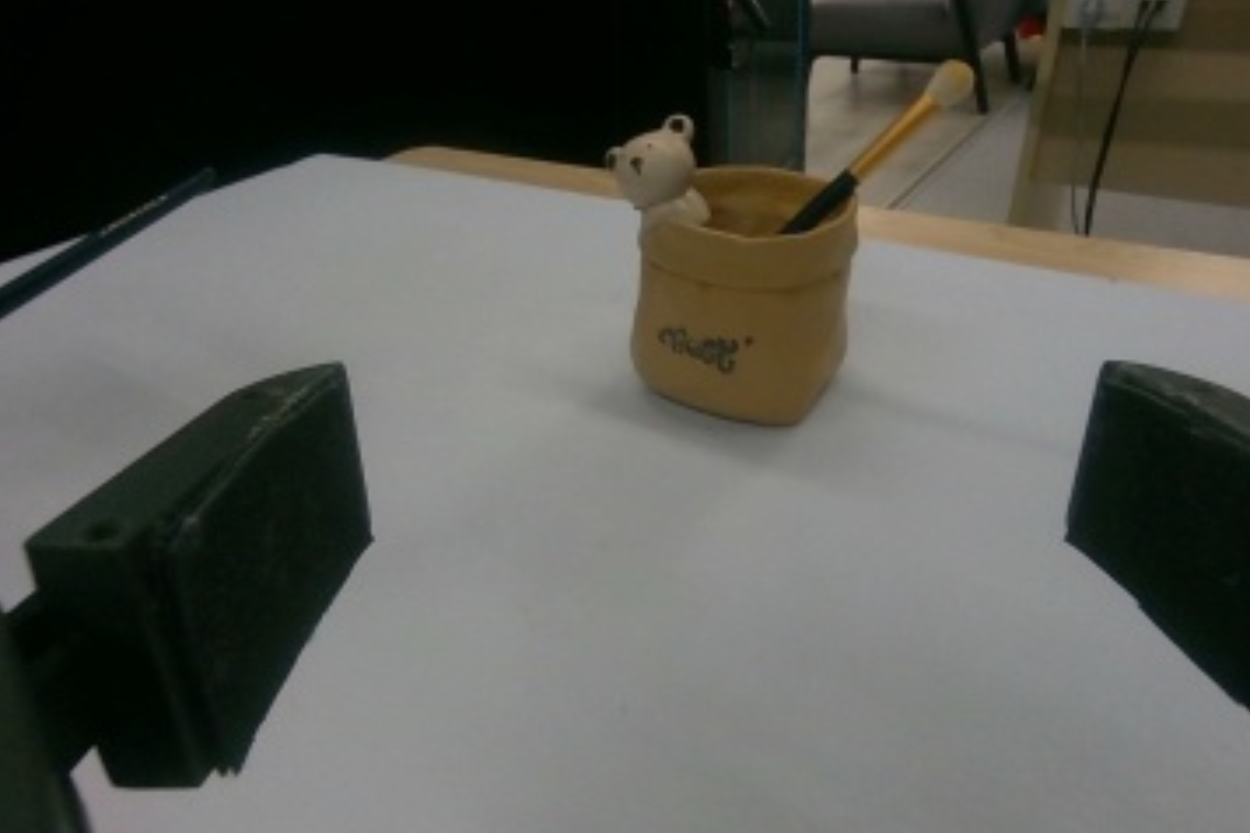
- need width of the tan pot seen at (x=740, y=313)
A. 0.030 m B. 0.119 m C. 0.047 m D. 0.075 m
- D.
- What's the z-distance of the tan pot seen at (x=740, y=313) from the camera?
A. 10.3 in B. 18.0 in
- A.
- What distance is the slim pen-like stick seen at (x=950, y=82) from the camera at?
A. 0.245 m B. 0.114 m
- A.
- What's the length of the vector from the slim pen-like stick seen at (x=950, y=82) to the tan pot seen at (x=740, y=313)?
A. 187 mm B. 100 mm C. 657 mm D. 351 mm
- B.
